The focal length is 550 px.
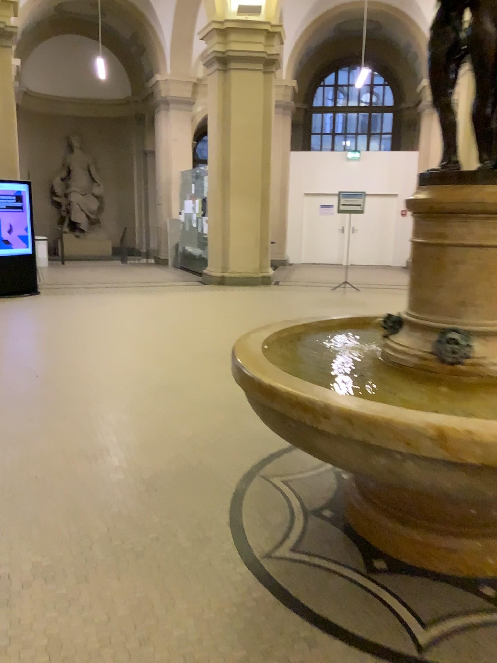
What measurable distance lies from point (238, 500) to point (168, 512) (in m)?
0.39

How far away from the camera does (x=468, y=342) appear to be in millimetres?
2133

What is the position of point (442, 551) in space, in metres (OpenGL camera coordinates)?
(0.77, -0.89, -2.16)

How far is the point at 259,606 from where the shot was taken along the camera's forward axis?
1964 millimetres

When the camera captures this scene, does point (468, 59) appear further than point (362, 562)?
No

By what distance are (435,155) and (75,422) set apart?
2712 millimetres

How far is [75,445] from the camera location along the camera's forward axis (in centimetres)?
329

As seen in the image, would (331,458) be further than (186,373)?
No

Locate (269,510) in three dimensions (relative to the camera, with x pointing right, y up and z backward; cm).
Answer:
(10, -88, -261)

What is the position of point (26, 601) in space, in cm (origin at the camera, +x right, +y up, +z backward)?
(-79, -99, -197)

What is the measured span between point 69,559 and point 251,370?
3.49 ft

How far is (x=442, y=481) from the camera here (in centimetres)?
160

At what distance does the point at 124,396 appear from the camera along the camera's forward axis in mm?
4125

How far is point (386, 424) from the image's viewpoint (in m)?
1.61

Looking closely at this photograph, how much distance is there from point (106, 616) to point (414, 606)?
3.56 feet

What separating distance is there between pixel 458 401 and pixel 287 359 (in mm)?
790

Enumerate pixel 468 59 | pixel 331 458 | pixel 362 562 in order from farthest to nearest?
pixel 362 562 → pixel 468 59 → pixel 331 458

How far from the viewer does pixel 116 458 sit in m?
3.12

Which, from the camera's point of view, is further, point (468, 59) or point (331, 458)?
point (468, 59)

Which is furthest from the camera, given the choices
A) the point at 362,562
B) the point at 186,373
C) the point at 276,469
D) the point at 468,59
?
the point at 186,373

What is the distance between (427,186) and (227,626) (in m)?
1.79

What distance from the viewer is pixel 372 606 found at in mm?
1971

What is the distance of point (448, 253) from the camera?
2.18 m
